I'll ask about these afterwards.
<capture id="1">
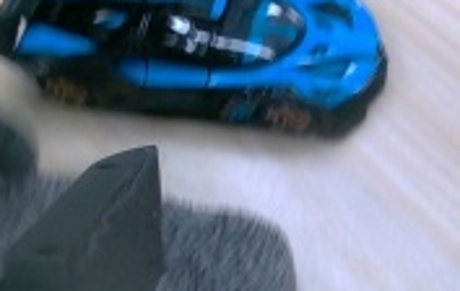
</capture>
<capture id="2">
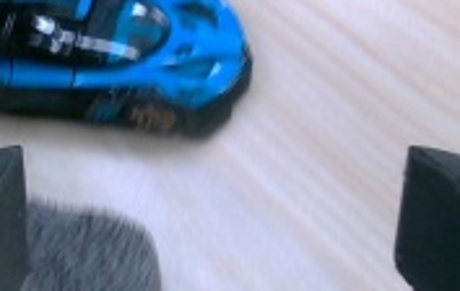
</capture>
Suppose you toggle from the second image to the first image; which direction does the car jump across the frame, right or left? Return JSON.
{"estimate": "right"}
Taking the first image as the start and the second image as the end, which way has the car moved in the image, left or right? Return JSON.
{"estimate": "left"}
